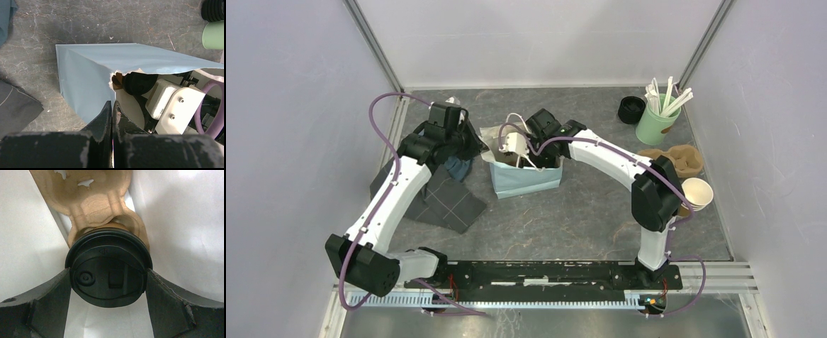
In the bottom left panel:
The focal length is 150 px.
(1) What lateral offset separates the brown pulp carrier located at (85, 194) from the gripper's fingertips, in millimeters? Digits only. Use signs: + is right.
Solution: -28
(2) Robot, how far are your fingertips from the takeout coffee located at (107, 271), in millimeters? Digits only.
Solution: 12
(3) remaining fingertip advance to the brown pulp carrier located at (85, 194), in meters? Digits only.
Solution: 0.085
